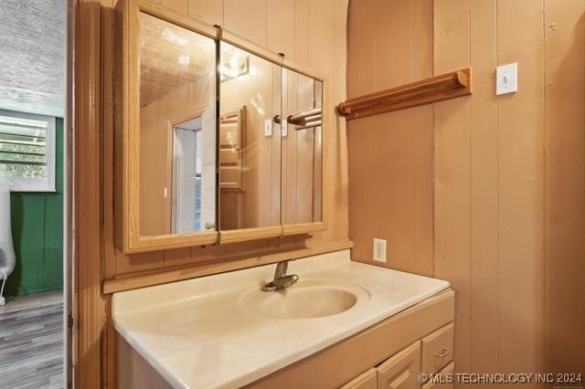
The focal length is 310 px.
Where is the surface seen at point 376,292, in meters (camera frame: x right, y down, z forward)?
(0.30, 0.35, 1.10)

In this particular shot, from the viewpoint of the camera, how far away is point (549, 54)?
3.35ft

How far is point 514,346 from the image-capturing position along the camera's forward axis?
3.59 ft

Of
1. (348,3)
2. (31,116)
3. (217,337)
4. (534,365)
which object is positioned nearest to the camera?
(217,337)

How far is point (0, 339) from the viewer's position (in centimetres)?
241

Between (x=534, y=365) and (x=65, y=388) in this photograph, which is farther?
(x=534, y=365)

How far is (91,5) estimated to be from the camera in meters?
0.88

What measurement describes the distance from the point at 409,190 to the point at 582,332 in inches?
28.3

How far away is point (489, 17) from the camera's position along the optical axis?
115 centimetres

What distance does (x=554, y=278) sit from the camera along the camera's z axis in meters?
1.02

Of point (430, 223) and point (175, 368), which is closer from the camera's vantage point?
point (175, 368)

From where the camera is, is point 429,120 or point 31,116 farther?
point 31,116

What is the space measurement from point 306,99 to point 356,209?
0.60m

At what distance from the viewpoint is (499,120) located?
113 centimetres

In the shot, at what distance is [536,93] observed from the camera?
3.44 feet

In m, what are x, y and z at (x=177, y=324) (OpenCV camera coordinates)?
(-0.30, 0.34, 0.82)

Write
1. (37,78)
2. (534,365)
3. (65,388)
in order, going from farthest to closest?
(37,78), (534,365), (65,388)

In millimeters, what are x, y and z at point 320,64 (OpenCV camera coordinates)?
(134, -628, 1499)

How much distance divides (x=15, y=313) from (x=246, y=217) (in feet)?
10.5

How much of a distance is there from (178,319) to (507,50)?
1403mm

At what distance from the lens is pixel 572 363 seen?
3.24 ft

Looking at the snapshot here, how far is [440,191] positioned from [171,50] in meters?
1.12

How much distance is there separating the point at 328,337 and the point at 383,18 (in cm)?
141
